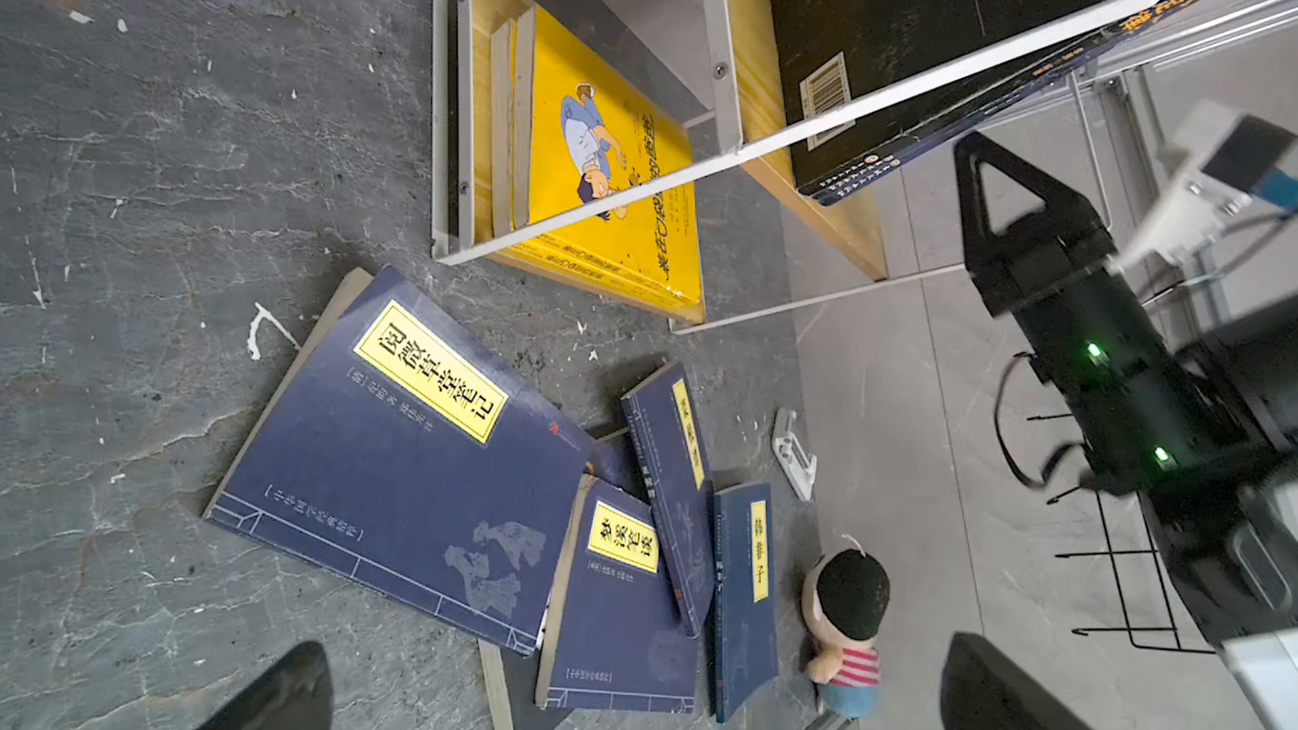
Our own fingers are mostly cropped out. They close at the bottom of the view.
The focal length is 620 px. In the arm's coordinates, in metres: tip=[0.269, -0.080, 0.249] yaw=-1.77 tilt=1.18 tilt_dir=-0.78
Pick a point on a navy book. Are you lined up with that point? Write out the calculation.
Navy book: at (405, 471)
Where the gripper would land, going straight down: (95, 652)
Error right in the picture ≈ 0.102 m
Error up in the picture ≈ 0.076 m
Picture right, in the arm's axes = (cos(yaw), sin(yaw)) = (cos(-1.77), sin(-1.77)) = (-0.198, -0.980)
Picture up, in the arm's axes = (-sin(yaw), cos(yaw)) = (0.980, -0.198)
Move = error right × picture right + error up × picture up = 0.102 × (-0.198, -0.980) + 0.076 × (0.980, -0.198) = (0.054, -0.115) m
Goal = tip + move = (0.269, -0.080) + (0.054, -0.115) = (0.323, -0.195) m
Length of the move = √(0.054² + (-0.115)²) = 0.127 m
Lined up (within 0.02 m)? 0.127 ≥ 0.02, so no
